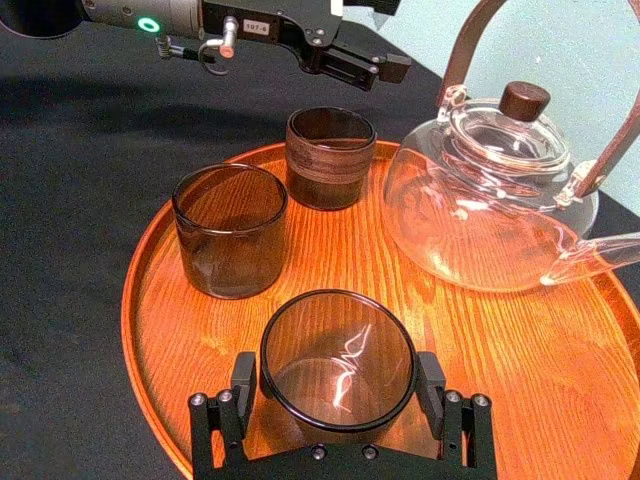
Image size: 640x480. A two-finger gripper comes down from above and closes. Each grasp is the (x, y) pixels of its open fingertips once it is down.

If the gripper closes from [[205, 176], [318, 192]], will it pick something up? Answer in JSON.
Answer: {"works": false, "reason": "misses"}

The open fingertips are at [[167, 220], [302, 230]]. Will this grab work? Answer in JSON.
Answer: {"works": true}

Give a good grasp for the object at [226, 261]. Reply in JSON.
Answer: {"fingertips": [[161, 236], [302, 227]]}

